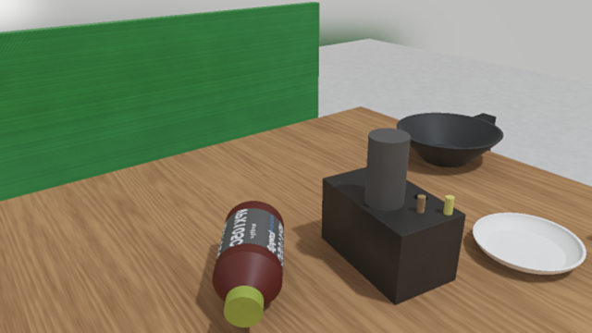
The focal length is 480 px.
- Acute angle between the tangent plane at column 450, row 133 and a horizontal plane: 47 deg
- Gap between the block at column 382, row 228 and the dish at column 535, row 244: 41 millimetres
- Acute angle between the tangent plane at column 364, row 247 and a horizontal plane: 90 deg
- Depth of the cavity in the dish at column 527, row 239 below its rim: 12 millimetres
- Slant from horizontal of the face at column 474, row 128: 49 deg
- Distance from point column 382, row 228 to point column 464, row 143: 363 millimetres
